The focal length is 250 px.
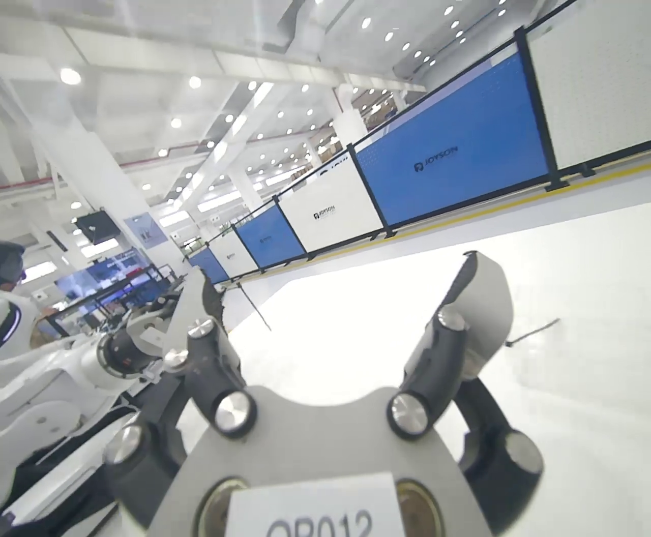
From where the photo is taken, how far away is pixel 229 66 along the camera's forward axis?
4.12 m

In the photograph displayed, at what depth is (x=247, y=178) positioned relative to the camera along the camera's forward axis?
5.81 meters

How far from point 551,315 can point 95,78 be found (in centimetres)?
549.7

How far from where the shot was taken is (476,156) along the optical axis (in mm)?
1911

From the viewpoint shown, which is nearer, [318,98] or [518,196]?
[518,196]

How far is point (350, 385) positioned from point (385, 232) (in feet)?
8.45

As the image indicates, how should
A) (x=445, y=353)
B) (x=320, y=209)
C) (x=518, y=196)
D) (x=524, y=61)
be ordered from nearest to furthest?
(x=445, y=353)
(x=524, y=61)
(x=518, y=196)
(x=320, y=209)

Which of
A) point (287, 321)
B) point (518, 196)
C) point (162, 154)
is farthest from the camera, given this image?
point (162, 154)

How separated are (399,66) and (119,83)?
6283 mm

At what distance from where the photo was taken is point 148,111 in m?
4.20

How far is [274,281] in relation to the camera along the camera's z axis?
3276mm

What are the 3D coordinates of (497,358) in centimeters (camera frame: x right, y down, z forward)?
(17.2, 10.7, 23.7)

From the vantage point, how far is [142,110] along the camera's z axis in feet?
13.46

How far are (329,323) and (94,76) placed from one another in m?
5.23

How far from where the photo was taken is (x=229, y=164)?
19.079ft

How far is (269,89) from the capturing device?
16.139 ft

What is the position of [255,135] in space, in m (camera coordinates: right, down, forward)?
(-1.916, -3.067, 5.765)

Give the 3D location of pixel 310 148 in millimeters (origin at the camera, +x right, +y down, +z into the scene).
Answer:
(-524, -2827, 6007)

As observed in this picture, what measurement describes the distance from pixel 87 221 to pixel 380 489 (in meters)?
5.68

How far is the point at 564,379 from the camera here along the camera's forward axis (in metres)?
0.19

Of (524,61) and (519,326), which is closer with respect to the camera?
(519,326)

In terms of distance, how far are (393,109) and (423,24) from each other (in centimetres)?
167.9
